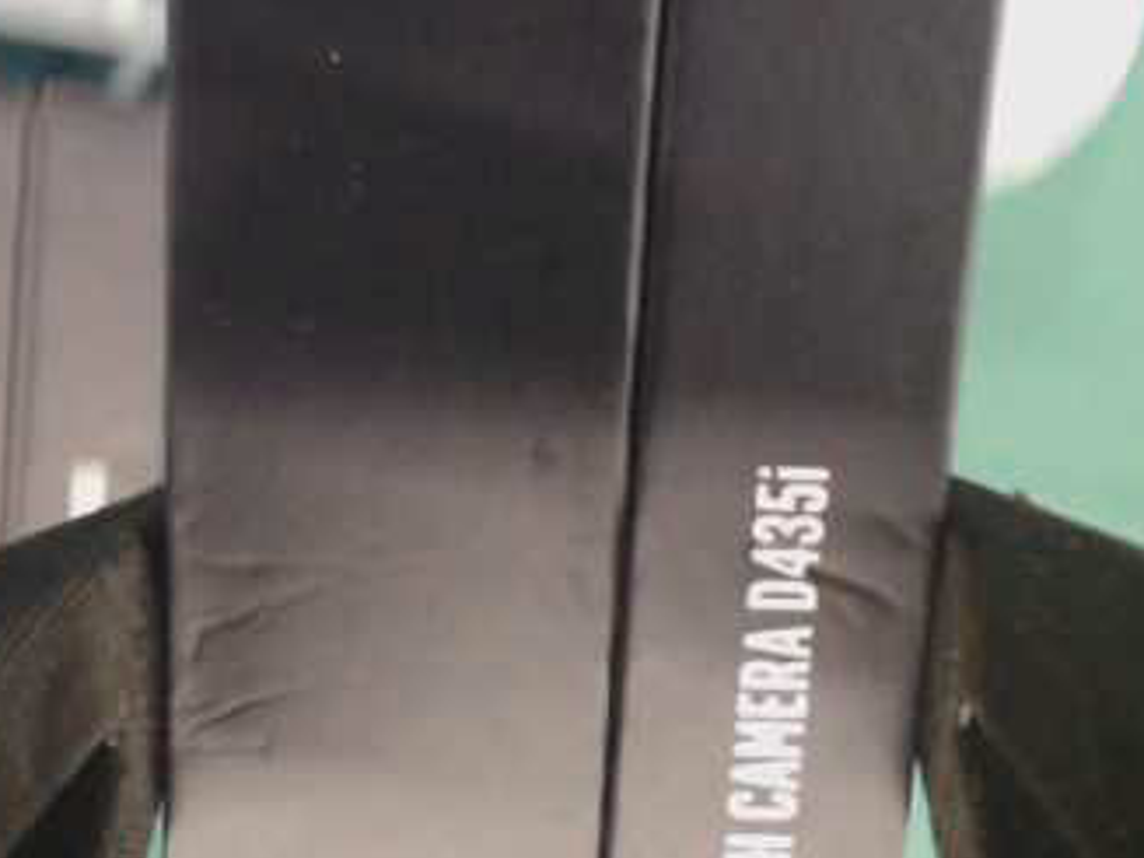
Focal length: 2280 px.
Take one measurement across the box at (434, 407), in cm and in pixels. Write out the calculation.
True size ≈ 2.7 cm
Edges: (174, 404), (628, 410)
Apparent size = √((628 - 174)² + (410 - 404)²) = 454 px
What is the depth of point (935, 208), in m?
0.13
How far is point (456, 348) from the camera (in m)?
0.13
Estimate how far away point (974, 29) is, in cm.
12.8
